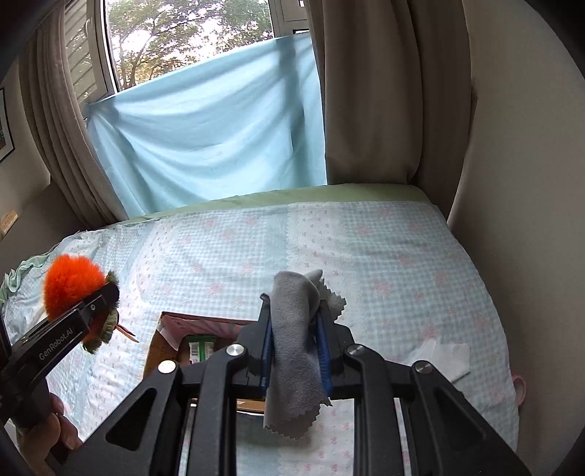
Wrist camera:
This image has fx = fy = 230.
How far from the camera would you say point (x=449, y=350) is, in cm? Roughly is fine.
36 cm.

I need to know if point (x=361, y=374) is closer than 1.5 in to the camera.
No.

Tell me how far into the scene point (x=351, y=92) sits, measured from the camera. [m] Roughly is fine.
0.58 m.

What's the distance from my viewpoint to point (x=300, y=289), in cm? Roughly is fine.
12 cm.

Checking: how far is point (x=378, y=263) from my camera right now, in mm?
552 mm.

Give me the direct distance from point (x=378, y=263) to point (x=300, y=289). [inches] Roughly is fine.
19 in.

